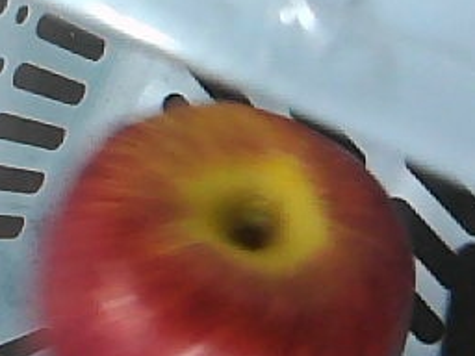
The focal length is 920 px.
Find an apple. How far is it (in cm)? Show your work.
Location: (225, 273)
Endpoints: (43, 237), (401, 347)
Size in the image = sqrt((401 - 43)^2 + (347 - 237)^2) = 375 px
Physical size ≈ 7.5 cm
Depth = focal length * physical size / size in the image = 920 * 7.5 / 375 = 18.4 cm
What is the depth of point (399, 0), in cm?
6.8
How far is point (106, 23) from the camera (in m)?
0.077
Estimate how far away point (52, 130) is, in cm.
29.4
